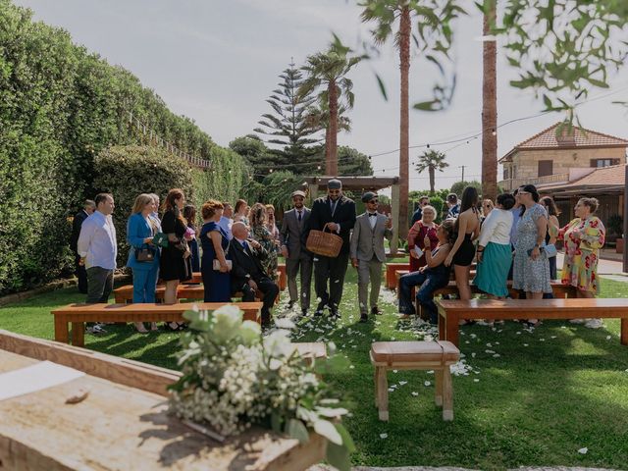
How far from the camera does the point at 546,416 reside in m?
4.15

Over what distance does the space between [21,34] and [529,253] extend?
33.3ft

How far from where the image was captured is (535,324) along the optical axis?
7.59 m

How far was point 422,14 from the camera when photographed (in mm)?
2352

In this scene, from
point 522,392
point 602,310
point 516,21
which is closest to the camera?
point 516,21

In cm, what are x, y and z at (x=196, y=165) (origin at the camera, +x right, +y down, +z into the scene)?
(-498, -298, 2097)

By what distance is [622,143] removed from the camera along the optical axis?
4056 centimetres

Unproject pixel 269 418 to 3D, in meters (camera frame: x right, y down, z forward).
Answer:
(-0.18, 0.75, 2.02)

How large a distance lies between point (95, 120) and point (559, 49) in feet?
40.0

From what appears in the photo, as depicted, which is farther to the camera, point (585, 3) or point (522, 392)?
point (522, 392)

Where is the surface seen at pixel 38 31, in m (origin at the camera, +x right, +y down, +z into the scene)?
(-5.78, -4.27, 10.36)

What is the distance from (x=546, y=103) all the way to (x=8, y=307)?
9.54 m

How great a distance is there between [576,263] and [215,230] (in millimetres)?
5617

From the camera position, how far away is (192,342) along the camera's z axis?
2109mm

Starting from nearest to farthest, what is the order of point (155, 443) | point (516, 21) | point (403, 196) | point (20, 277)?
point (155, 443)
point (516, 21)
point (20, 277)
point (403, 196)

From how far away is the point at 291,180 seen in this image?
38438 mm

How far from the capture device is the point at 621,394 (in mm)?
4629

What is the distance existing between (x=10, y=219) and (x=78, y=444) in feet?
28.8

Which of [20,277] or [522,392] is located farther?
[20,277]

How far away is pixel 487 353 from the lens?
19.9 feet

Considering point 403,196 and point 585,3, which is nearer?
point 585,3

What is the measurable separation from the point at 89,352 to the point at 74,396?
616 millimetres

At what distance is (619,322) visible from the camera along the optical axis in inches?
305
